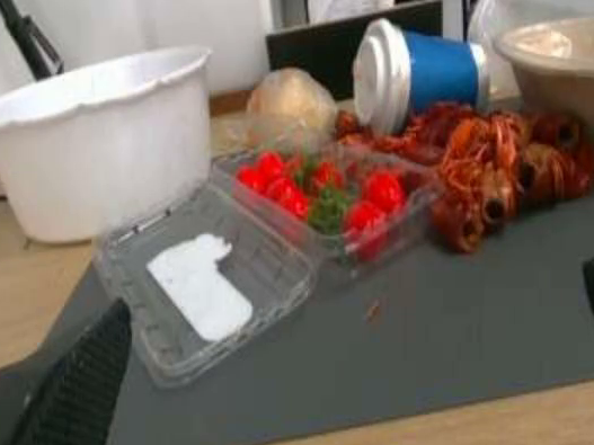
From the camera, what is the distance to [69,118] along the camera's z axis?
1.436 ft

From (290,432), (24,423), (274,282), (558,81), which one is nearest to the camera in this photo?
(24,423)

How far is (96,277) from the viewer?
16.71 inches

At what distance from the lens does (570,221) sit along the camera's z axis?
1.196 ft

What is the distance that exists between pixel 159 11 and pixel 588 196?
1.942 ft

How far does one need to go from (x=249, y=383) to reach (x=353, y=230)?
11.0cm

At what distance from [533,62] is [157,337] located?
31.3cm

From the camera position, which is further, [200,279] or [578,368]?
[200,279]

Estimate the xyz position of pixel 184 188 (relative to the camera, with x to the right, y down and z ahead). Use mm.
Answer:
(-103, -22, 515)

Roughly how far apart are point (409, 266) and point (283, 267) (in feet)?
0.268

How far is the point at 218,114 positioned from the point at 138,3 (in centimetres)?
16.0

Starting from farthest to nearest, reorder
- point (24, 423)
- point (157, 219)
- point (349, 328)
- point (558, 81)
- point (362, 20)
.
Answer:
1. point (362, 20)
2. point (157, 219)
3. point (558, 81)
4. point (349, 328)
5. point (24, 423)

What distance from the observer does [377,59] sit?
1.698 ft

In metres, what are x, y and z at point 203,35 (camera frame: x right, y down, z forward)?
(-0.129, -0.194, 0.780)

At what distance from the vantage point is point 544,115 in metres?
0.435

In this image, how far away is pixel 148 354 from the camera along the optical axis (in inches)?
12.52

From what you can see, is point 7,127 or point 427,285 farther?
point 7,127

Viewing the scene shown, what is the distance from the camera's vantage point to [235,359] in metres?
0.305

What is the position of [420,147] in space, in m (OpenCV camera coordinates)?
(0.101, -0.044, 0.442)

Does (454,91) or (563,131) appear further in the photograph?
(454,91)

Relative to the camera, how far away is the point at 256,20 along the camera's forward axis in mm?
772

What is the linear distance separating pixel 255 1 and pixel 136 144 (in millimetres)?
352

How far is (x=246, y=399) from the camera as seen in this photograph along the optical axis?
0.911ft
